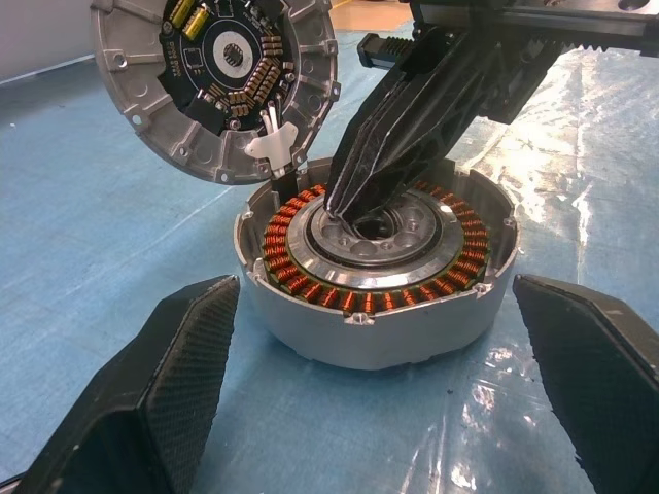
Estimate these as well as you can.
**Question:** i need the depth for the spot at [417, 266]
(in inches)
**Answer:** 4.7 inches

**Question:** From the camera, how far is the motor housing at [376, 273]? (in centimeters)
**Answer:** 11.8 centimeters

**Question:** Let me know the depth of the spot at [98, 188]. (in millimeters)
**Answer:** 245 millimeters

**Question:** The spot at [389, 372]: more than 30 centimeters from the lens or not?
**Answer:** No

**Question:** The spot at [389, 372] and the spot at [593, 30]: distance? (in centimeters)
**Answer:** 11.4 centimeters

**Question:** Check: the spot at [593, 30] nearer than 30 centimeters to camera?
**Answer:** Yes

